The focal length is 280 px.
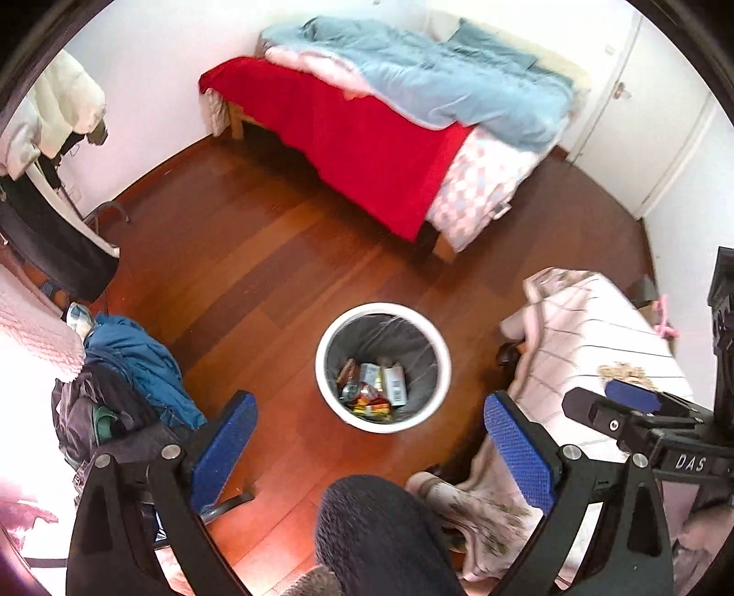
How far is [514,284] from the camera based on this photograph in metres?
0.955

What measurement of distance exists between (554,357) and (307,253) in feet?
2.542

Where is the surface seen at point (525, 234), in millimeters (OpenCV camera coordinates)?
(702, -350, 1105)

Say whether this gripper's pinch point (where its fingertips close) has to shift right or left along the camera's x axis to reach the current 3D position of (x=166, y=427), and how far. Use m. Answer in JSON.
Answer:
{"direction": "left", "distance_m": 0.385}

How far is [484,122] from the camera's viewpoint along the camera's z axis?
535 mm

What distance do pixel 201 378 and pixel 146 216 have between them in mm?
864

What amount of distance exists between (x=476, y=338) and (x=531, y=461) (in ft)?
2.659

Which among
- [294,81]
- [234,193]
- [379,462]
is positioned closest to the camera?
[379,462]

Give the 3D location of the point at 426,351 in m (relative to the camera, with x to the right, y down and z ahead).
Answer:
(0.114, 0.079, 0.552)

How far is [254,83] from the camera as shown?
0.803 metres

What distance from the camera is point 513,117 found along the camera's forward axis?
0.501 meters

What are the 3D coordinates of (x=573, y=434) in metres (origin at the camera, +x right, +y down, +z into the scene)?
(0.290, 0.176, 0.297)

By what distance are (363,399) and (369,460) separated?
22.6 cm

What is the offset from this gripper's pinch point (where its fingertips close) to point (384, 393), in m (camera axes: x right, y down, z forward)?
(0.034, 0.158, 0.521)

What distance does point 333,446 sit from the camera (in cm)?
64.4

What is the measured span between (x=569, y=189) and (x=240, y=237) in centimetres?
202.8

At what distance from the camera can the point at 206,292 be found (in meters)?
0.795

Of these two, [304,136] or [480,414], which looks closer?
[480,414]

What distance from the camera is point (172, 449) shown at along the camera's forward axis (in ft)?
0.199

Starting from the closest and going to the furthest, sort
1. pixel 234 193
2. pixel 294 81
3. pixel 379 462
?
pixel 379 462, pixel 294 81, pixel 234 193

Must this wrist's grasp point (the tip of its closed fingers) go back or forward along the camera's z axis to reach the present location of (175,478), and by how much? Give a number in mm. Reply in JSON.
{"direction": "back", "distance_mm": 80}

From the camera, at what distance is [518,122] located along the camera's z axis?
513 mm

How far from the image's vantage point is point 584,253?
1.140m

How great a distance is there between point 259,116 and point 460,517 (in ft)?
4.610

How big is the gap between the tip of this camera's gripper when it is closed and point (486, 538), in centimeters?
36.7

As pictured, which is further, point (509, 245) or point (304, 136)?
point (509, 245)

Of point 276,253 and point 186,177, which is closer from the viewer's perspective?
point 276,253
